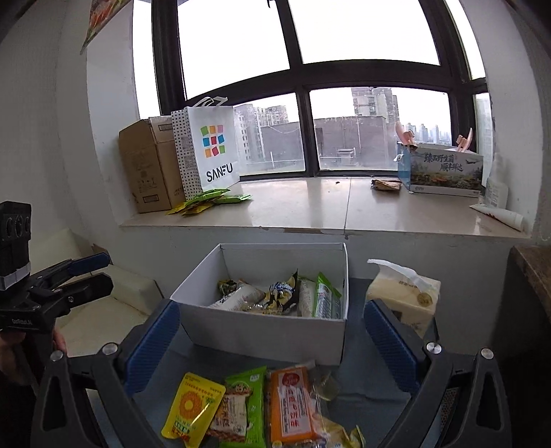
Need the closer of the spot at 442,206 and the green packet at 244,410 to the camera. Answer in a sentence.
Of the spot at 442,206 and the green packet at 244,410, the lower depth value goes to the green packet at 244,410.
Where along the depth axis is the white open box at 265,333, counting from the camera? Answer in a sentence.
Along the camera's viewing axis, the white open box at 265,333 is 0.300 m out.
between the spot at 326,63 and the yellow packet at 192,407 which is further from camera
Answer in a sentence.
Seen from the camera, of the spot at 326,63 and the yellow packet at 192,407 the further one is the spot at 326,63.
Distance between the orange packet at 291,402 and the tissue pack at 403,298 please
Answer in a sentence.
The distance separating the orange packet at 291,402 and the tissue pack at 403,298 is roughly 0.242 m.
